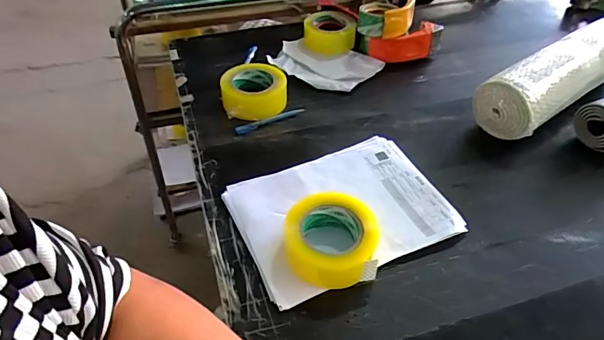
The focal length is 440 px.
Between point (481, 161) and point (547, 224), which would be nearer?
point (547, 224)

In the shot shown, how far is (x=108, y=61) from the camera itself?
101.58 inches

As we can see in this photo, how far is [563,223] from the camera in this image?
66.7 centimetres

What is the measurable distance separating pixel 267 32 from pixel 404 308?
2.424 ft

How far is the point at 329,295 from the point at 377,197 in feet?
0.599

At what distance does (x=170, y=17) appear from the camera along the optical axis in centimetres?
104.2

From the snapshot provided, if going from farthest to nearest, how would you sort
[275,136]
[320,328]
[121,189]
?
1. [121,189]
2. [275,136]
3. [320,328]

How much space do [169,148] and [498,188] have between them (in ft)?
4.325

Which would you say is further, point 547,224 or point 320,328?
point 547,224

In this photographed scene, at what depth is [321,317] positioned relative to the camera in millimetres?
553

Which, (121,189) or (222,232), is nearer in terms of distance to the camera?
(222,232)

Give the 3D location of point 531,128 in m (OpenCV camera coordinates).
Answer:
(0.384, -0.069, 0.741)

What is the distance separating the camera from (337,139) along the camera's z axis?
0.787 m

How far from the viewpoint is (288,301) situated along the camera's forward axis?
0.560 m

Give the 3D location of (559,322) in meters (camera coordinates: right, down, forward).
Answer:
(0.320, 0.189, 0.550)

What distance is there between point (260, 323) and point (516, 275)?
348mm

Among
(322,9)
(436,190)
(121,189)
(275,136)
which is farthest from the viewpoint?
(121,189)

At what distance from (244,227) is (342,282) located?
17.3 centimetres

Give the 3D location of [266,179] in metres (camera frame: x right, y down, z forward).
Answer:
(-0.057, 0.016, 0.717)

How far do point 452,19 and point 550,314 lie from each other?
2.916 ft

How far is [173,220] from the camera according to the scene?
1500 millimetres

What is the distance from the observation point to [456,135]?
0.800 metres

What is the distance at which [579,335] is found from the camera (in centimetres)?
53.7
